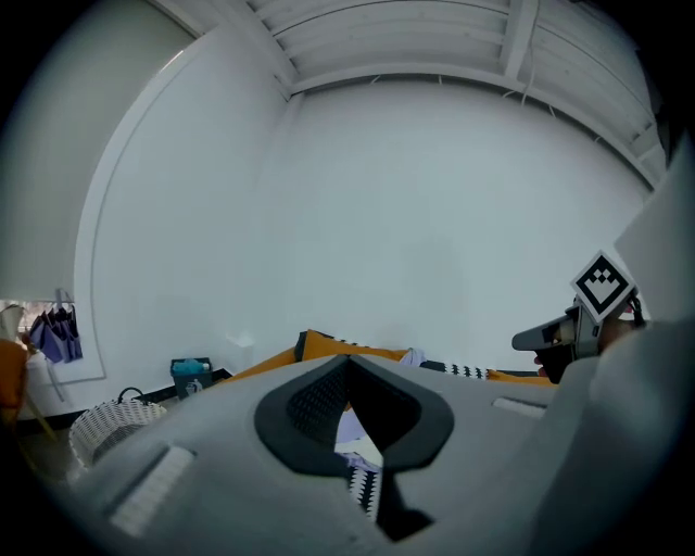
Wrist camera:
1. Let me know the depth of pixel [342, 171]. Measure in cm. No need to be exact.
95 centimeters
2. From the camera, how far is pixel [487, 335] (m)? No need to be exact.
0.65 meters
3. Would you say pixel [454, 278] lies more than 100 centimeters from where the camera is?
No
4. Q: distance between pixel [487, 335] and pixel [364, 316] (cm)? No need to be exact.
65 centimeters
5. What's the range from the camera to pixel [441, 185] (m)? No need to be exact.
0.77 meters
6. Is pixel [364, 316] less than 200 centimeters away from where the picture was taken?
Yes
